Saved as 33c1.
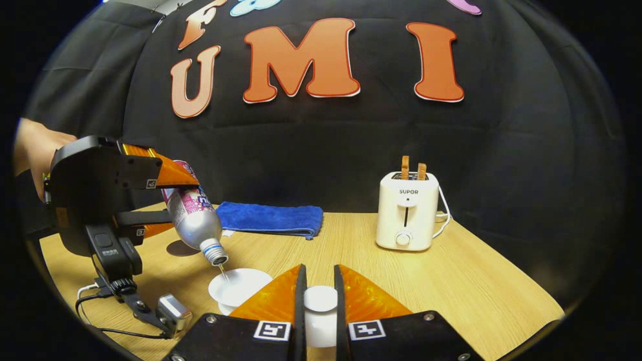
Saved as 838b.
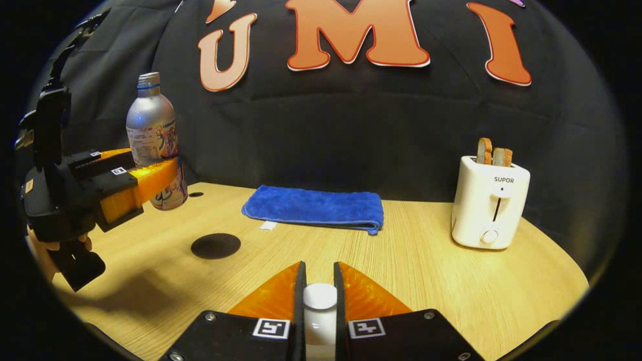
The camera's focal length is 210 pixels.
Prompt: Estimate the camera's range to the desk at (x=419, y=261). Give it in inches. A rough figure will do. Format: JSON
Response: {"result_in": 11}

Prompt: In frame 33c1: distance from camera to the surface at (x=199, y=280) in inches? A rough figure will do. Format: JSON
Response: {"result_in": 11}

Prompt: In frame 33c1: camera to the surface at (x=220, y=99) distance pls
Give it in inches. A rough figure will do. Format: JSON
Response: {"result_in": 24}

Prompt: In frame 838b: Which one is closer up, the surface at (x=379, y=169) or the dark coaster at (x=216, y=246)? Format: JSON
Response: {"result": "dark coaster at (x=216, y=246)"}

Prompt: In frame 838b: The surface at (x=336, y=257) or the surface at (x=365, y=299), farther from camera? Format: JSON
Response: {"result": "surface at (x=336, y=257)"}

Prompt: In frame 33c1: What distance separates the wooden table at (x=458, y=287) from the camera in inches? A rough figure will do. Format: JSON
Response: {"result_in": 9}

